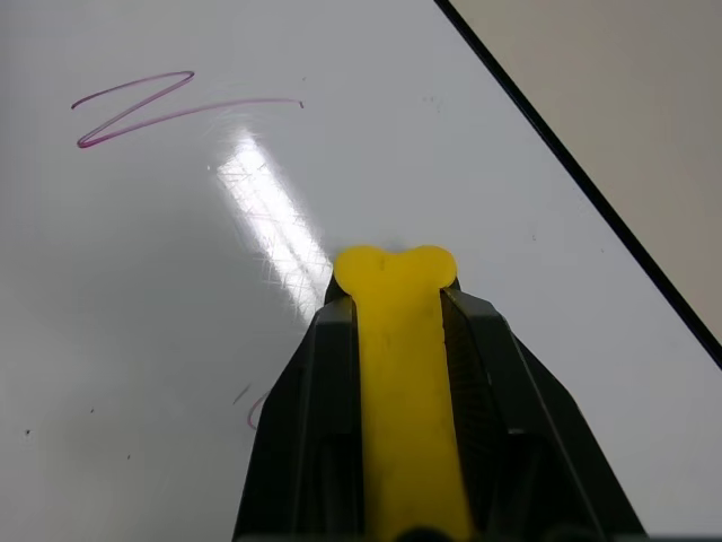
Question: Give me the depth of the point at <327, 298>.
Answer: Around 10.7 cm.

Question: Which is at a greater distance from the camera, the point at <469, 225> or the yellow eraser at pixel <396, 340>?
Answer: My answer is the point at <469, 225>.

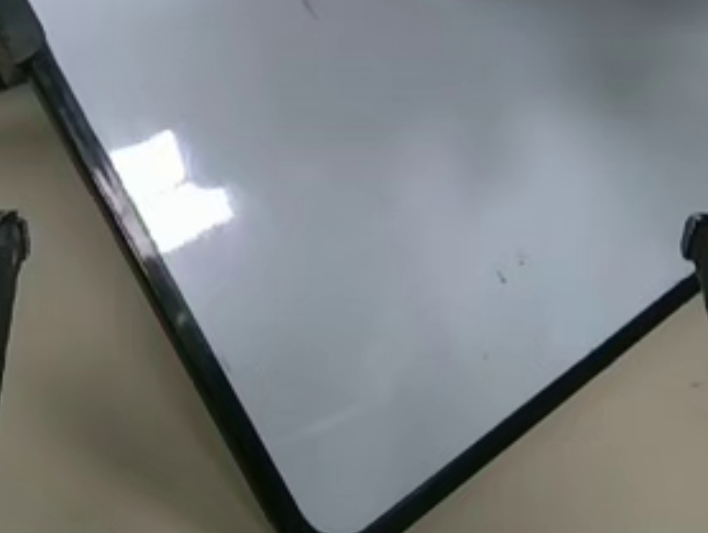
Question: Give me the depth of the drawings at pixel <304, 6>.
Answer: Around 21.0 cm.

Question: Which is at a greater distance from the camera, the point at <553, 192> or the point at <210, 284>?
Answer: My answer is the point at <553, 192>.

